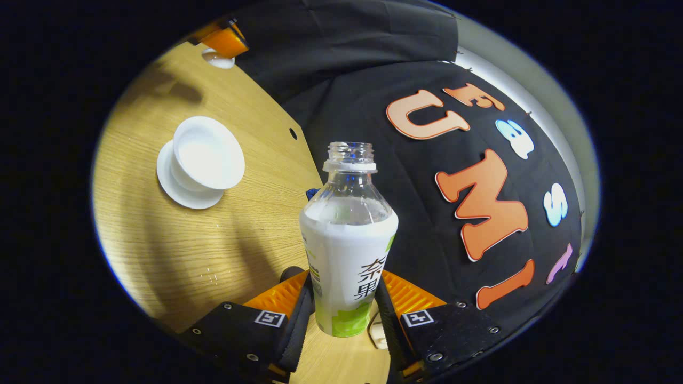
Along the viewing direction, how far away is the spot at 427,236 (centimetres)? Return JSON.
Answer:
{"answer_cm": 39.9}
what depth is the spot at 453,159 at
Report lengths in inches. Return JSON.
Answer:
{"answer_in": 16.5}
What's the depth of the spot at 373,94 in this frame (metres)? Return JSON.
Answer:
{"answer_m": 0.574}
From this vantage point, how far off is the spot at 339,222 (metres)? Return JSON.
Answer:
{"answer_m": 0.079}
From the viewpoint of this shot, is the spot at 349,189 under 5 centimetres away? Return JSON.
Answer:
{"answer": false}
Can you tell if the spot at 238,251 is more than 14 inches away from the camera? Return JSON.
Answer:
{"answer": false}
